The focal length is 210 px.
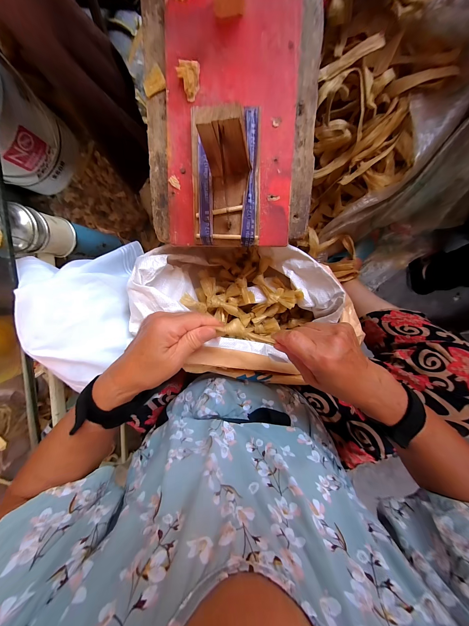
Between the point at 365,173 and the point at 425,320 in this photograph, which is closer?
the point at 425,320

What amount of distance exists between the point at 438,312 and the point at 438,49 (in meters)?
0.63

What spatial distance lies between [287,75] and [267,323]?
1.127ft

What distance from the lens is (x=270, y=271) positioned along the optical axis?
392mm

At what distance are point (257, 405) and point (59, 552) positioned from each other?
0.25 m

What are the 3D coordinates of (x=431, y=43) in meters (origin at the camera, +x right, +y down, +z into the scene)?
(0.399, -0.545, 0.432)

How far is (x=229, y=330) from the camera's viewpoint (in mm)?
259

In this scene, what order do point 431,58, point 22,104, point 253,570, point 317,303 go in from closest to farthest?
point 253,570
point 317,303
point 431,58
point 22,104

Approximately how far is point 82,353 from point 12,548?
192 millimetres

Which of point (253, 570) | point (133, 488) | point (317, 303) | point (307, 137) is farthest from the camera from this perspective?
point (317, 303)

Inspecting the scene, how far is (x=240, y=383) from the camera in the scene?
0.37 meters

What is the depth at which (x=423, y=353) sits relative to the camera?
0.37 m

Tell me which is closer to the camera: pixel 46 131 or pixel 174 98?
pixel 174 98

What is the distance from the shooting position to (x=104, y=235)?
53.5 centimetres

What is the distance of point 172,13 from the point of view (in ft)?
0.85

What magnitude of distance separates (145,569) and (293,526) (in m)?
0.13

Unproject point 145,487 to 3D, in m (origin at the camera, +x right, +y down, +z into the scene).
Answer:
(-0.103, 0.201, 0.246)

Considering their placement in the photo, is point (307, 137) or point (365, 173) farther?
point (365, 173)

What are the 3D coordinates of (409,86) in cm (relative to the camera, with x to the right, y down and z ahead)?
(36.7, -47.4, 44.6)

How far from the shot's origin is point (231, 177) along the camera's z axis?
268 mm

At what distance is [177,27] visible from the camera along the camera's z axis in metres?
0.26

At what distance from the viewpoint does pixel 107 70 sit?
1.200 feet

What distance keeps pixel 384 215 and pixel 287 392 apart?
1.638 feet
